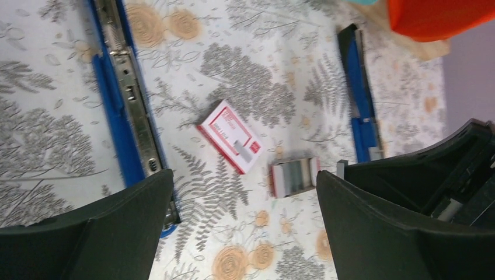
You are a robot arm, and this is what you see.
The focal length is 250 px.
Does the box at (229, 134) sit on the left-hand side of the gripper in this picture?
Yep
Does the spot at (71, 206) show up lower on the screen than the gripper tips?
Yep
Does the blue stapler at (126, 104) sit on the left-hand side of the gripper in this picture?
Yep
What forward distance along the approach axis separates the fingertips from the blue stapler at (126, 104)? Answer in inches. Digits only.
2.1
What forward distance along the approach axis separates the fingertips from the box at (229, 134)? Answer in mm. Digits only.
81
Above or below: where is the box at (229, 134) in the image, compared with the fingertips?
Above
